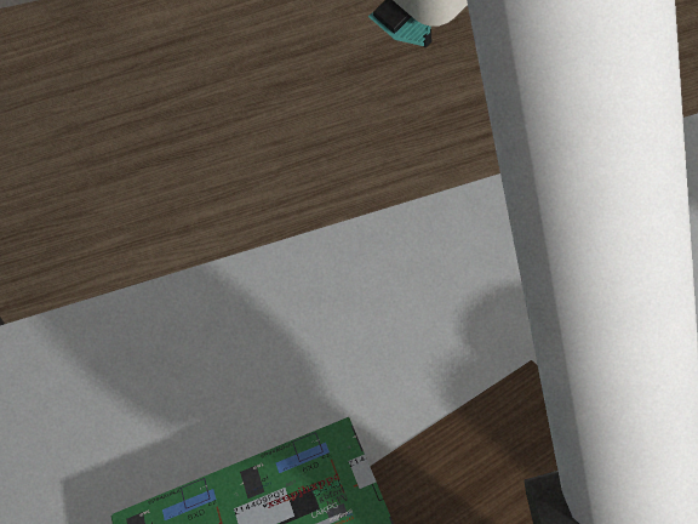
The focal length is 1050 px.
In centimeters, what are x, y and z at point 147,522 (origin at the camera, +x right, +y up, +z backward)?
(-12.8, -16.4, -67.0)

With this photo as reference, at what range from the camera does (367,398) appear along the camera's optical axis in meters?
0.741

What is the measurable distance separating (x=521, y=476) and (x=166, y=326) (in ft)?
1.064

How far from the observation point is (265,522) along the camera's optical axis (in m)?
0.648

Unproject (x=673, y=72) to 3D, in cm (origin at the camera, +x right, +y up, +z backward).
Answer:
(9.0, 5.2, -28.9)

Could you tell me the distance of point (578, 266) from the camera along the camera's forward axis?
31.6 centimetres

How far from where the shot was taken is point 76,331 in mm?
867

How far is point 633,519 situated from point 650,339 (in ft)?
0.287

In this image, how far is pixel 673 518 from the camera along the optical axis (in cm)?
38.6

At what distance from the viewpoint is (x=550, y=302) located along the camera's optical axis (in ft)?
1.093

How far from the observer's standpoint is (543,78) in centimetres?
28.0

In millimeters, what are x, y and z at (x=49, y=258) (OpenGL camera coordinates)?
(-681, 7, -2421)

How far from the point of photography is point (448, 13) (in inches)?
22.54

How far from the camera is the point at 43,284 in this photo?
2.358 m
